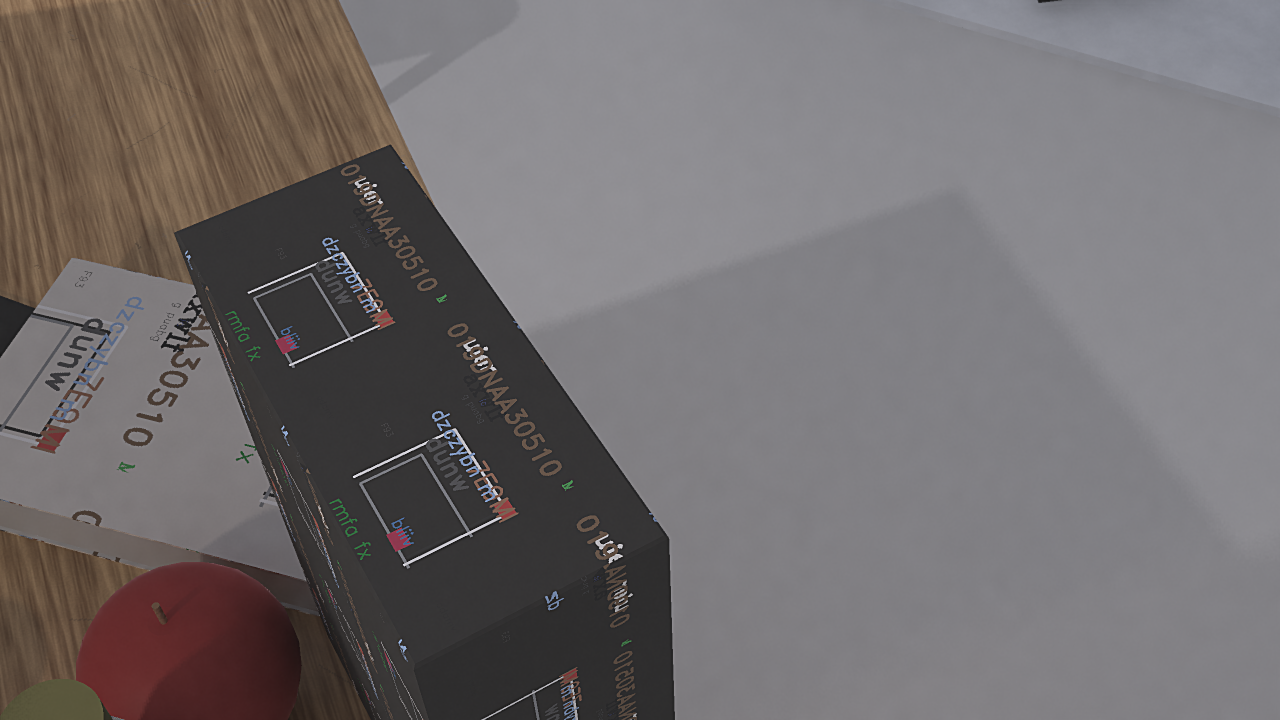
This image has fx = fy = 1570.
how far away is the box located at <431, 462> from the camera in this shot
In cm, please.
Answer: 37.0
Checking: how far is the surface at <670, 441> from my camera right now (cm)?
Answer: 167.8
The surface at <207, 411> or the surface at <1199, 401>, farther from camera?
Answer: surface at <1199, 401>
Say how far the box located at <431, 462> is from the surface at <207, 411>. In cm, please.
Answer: 28.7
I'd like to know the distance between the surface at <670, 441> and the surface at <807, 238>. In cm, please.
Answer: 33.4
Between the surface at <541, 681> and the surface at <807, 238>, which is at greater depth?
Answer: surface at <807, 238>
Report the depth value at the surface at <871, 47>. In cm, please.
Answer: 206.4
